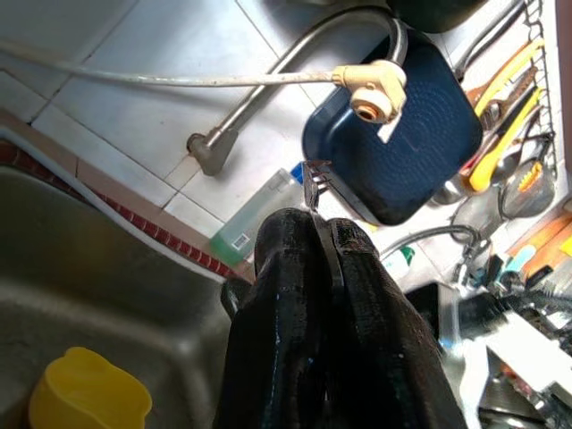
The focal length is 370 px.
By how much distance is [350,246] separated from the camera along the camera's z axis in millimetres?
76

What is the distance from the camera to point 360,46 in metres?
0.53

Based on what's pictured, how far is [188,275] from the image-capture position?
19.67 inches

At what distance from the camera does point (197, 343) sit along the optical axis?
548mm

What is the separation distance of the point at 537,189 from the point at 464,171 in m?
0.34

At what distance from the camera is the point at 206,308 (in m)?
0.54

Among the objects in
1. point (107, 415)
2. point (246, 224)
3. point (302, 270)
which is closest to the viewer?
point (302, 270)

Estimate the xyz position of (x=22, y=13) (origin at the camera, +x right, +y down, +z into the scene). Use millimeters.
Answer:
(-264, -198, 352)

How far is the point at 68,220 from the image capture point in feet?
1.27

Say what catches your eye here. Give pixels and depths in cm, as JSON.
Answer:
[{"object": "yellow cup", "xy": [88, 393], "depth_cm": 33.4}]

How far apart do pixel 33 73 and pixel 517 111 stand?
818 millimetres

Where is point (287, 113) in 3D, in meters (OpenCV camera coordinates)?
(-0.004, -0.155, 0.553)

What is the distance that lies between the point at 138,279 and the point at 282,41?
37.2 cm

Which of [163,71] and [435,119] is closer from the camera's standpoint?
[163,71]

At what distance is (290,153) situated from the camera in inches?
23.47

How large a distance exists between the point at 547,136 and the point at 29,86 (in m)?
1.00

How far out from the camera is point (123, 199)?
1.495 feet

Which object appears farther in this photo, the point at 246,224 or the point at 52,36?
the point at 246,224
